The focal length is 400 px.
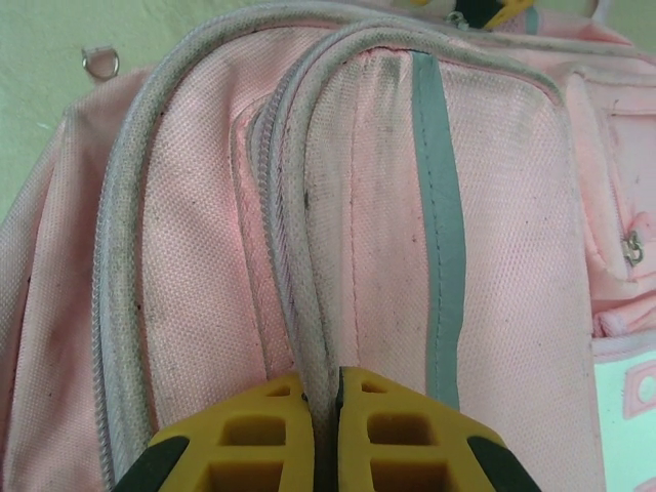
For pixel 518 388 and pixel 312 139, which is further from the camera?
pixel 518 388

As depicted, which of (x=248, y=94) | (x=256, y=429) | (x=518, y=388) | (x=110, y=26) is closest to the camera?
(x=256, y=429)

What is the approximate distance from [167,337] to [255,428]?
31 millimetres

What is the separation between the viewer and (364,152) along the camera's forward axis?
11.7cm

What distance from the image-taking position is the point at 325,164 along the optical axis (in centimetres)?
10.0

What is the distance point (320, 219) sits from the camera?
0.316 feet

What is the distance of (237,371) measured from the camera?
3.76 inches

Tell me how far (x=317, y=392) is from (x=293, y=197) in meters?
0.040

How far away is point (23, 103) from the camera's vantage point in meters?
0.171

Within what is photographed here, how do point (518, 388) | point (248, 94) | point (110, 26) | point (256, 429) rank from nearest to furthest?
point (256, 429)
point (248, 94)
point (518, 388)
point (110, 26)

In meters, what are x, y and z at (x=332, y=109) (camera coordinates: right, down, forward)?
(0.001, -0.035, 0.103)

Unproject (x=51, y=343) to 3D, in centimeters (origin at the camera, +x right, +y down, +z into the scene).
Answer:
(-8.1, 2.9, 11.6)

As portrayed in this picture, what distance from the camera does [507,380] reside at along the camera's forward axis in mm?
140

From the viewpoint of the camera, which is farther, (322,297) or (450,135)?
(450,135)

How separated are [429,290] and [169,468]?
92 mm

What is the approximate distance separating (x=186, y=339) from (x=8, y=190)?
0.433 ft

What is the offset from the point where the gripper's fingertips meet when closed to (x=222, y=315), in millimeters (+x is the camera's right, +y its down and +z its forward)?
(-26, -19, 2)

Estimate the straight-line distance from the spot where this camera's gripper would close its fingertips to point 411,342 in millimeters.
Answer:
40

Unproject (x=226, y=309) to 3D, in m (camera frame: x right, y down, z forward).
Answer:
(-0.025, 0.015, 0.096)

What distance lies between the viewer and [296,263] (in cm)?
8.2

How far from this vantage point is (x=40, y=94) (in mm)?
174

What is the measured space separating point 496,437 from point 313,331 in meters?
0.037

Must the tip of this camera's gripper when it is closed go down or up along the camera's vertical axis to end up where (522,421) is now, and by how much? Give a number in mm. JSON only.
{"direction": "down", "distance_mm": 28}

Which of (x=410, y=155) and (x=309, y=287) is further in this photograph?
(x=410, y=155)

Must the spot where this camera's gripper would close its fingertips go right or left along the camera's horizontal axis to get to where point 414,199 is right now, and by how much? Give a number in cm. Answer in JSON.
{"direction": "right", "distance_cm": 2.6}

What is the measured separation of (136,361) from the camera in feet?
0.277

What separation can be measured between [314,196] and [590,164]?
167 millimetres
